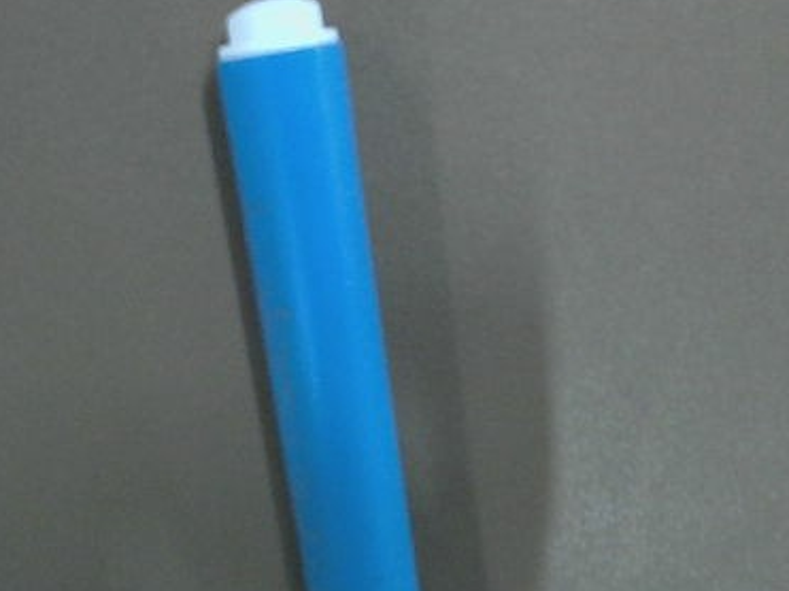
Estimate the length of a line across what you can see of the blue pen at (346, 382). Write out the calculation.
Actual size: about 1.5 cm
Edges: (275, 393), (387, 376)
Apparent size = sqrt((387 - 275)^2 + (393 - 376)^2) = 113 px
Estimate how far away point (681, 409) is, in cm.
14.5
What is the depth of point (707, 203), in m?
0.14
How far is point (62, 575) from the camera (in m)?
0.14
